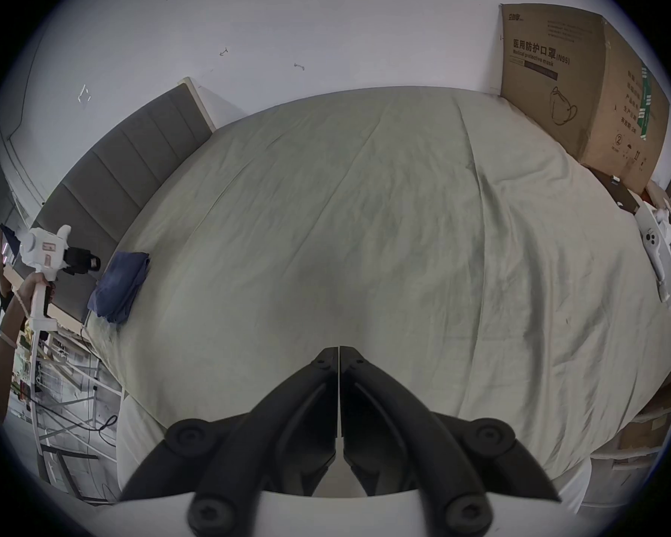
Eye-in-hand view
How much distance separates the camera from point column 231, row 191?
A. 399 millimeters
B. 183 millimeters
A. 399 millimeters
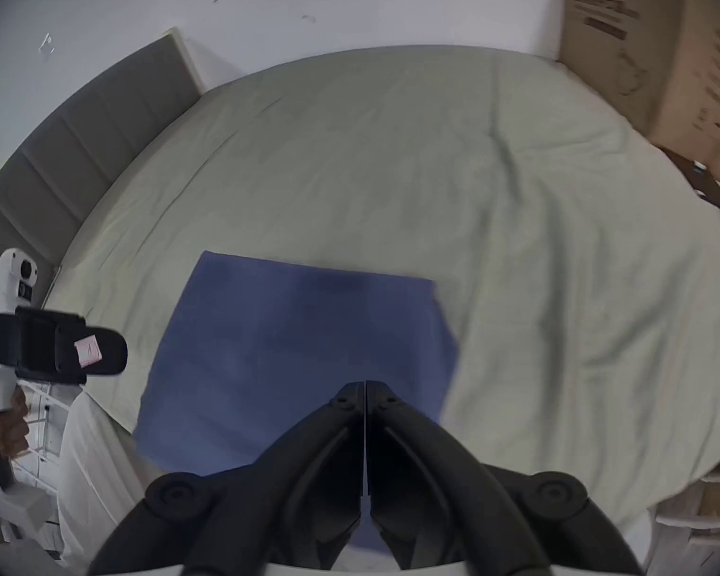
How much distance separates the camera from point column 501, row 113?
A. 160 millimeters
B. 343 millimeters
B. 343 millimeters
